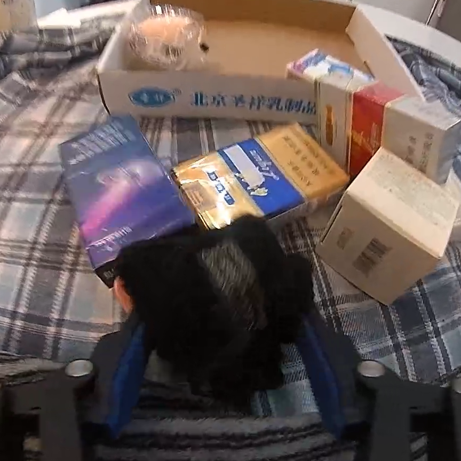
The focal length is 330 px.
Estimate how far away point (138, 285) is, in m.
0.103
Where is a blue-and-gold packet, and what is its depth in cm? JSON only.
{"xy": [257, 175], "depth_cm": 17.2}
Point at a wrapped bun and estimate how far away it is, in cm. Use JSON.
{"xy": [167, 34], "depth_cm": 22.4}
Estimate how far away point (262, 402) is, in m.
0.126
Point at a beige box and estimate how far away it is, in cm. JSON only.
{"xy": [386, 226], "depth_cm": 12.3}
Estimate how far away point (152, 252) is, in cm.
10.6
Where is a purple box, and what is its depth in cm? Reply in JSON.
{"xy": [124, 186], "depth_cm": 15.2}
